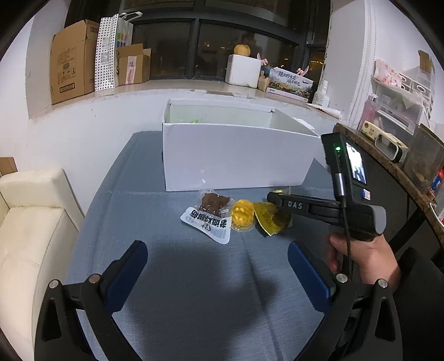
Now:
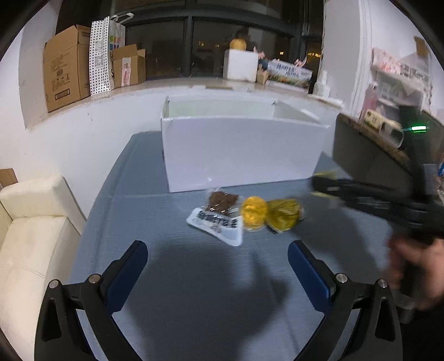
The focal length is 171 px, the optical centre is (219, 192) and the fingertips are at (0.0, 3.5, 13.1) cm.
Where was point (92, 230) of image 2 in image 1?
[91, 226]
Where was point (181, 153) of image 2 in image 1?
[179, 156]
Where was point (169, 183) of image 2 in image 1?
[166, 183]
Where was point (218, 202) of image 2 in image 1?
[210, 203]
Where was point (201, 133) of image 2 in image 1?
[198, 139]
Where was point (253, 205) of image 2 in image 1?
[242, 207]
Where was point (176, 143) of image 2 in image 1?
[175, 146]
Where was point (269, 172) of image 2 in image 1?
[260, 178]
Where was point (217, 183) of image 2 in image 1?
[211, 185]
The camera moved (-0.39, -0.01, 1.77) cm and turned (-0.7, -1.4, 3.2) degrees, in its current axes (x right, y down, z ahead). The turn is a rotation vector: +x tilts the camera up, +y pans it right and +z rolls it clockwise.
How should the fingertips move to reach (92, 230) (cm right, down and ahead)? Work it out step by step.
In image 1: (91, 226)
Lens distortion: too large to triangulate
Depth ~ 19.1 cm
Right of the camera ~ -18.1 cm
Down from the camera ~ 5.5 cm
Offset = (right, down, depth) - fingertips = (-18.1, 5.5, 19.1) - (0.0, 3.5, 13.1) = (-18.1, 2.0, 6.0) cm
Would the fingertips close on that exact spot? no
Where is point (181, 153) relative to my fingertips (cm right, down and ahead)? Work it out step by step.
In image 1: (179, 156)
Lens distortion: small
Corrected for the turn = (179, 156) rotated by (0.7, 1.4, -3.2) degrees = (181, 156)
Parallax in y = 156 - 153 = 3 px, too small to triangulate
Depth ~ 22.0 cm
Right of the camera = (x - centre x) * depth / focal length = (181 - 219) * 22.0 / 171 = -4.9 cm
Down from the camera = (y - centre y) * depth / focal length = (153 - 192) * 22.0 / 171 = -5.0 cm
Offset = (right, down, depth) - fingertips = (-4.9, -5.0, 22.0) - (0.0, 3.5, 13.1) = (-4.9, -8.5, 8.9) cm
Would the fingertips close on that exact spot? no
